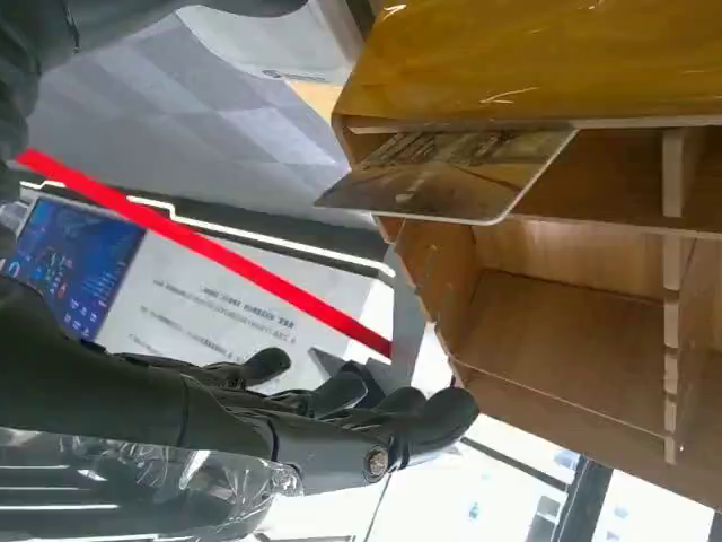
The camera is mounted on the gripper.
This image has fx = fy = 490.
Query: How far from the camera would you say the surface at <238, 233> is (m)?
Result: Around 4.09 m
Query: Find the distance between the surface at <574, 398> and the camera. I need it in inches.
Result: Around 8 in
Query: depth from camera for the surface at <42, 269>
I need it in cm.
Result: Around 572 cm
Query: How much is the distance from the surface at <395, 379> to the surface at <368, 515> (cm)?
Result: Around 268 cm
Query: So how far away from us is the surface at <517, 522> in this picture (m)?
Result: Around 3.17 m
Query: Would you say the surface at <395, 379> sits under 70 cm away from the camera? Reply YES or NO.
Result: NO
